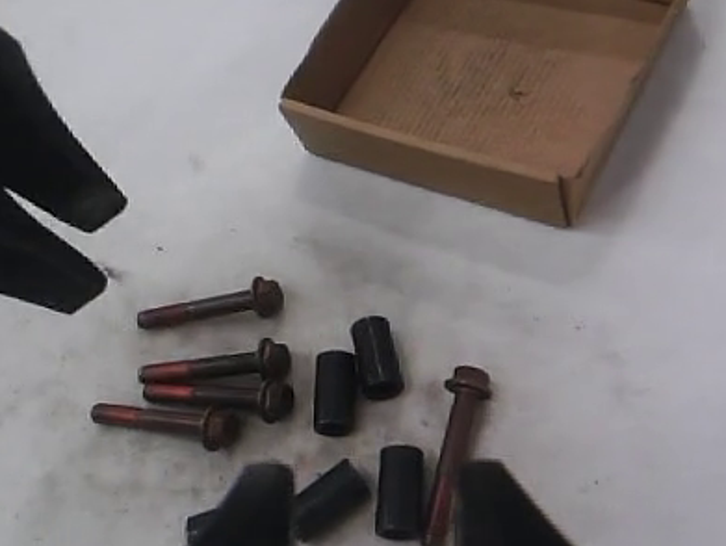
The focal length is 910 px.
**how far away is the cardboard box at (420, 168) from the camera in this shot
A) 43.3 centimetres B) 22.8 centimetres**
A)

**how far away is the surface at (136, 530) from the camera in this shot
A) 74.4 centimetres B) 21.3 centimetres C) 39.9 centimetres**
C)

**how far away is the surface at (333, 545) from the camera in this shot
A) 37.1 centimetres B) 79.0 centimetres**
A)

